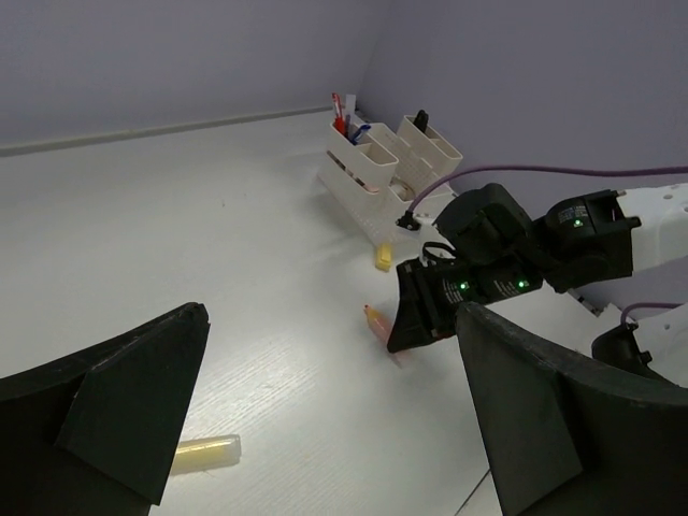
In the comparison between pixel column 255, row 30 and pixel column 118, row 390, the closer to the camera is pixel column 118, row 390.
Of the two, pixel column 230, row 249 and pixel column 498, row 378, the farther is pixel column 230, row 249.
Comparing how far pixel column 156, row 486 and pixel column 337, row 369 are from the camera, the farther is pixel column 337, row 369.
